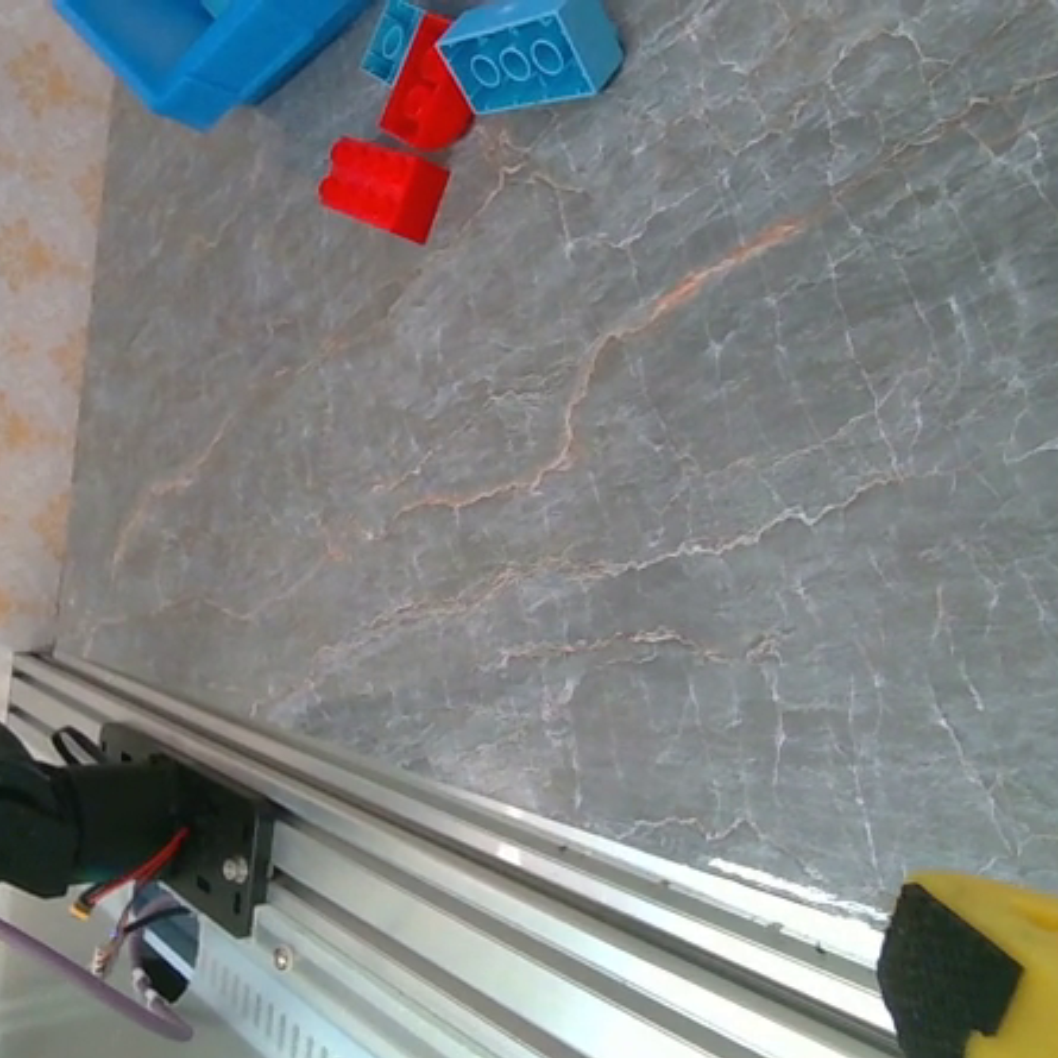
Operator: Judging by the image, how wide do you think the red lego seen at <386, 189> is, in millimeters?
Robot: Maybe 31mm.
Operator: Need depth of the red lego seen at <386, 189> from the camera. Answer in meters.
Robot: Close to 0.391m.
